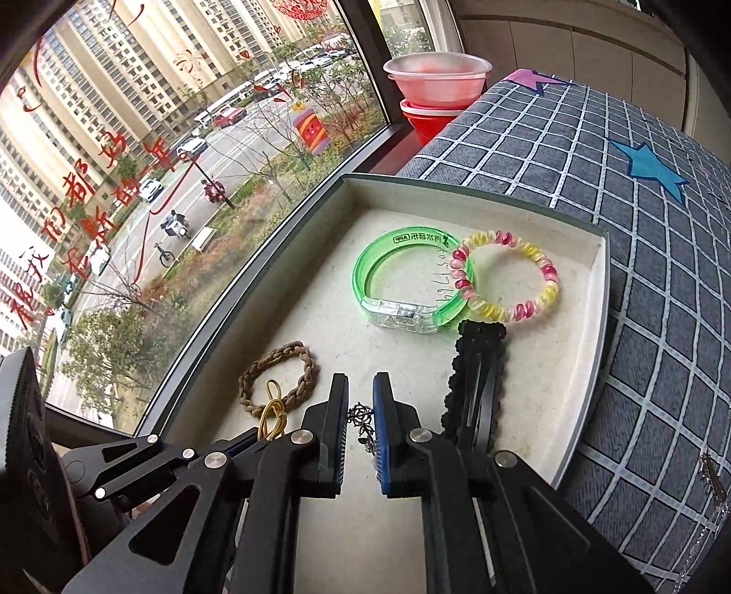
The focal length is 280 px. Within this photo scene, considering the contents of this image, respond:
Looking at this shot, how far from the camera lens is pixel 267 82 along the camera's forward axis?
61.0 cm

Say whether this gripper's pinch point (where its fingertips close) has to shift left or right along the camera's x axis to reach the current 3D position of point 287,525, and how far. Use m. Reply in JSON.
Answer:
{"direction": "left", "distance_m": 0.016}

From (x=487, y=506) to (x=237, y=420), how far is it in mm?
169

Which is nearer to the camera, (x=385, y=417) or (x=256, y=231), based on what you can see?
(x=385, y=417)

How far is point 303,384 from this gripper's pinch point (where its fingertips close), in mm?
51

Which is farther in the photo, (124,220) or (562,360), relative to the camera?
(124,220)

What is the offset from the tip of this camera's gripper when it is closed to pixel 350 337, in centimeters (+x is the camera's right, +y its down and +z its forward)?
(-0.6, -2.1, 4.6)

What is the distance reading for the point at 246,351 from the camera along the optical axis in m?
0.192

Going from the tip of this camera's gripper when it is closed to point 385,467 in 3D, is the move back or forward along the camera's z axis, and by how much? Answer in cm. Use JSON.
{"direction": "back", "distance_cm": 5.9}

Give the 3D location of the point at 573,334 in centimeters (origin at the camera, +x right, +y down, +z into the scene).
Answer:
(12.4, 1.3, 12.7)

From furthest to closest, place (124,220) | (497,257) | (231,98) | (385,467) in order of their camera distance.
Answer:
(231,98)
(124,220)
(497,257)
(385,467)

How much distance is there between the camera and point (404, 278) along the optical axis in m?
0.183

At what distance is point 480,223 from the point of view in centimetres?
17.4

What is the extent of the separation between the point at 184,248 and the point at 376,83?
3.184 ft

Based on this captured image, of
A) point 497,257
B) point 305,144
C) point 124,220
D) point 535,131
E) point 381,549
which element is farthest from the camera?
point 305,144

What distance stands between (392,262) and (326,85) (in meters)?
0.957

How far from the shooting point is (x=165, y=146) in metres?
0.503

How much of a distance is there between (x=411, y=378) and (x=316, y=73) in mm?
1031

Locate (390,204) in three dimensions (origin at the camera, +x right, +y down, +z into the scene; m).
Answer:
(0.026, -0.087, 0.214)

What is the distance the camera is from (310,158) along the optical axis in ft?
2.848

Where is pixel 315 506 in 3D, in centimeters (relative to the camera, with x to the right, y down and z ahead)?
(-2.4, 10.9, 13.0)

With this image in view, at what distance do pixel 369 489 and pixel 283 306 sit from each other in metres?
0.140

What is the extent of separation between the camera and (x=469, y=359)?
0.448 feet

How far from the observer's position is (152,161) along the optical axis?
497 mm

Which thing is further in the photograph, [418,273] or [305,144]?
[305,144]

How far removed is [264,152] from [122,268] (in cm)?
54.1

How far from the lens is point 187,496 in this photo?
0.050 m
